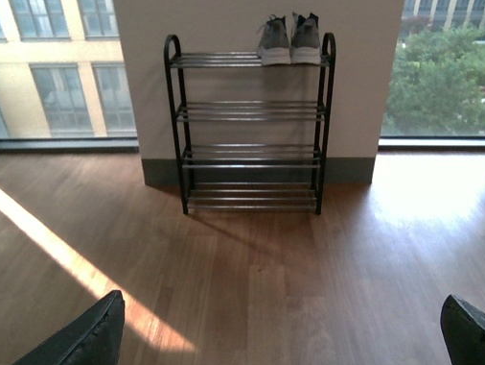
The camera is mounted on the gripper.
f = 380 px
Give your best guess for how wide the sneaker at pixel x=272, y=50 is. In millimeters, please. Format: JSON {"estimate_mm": 88}
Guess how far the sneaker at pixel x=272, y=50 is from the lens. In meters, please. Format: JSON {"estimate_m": 1.24}
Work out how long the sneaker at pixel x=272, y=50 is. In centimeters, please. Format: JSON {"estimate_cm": 14}
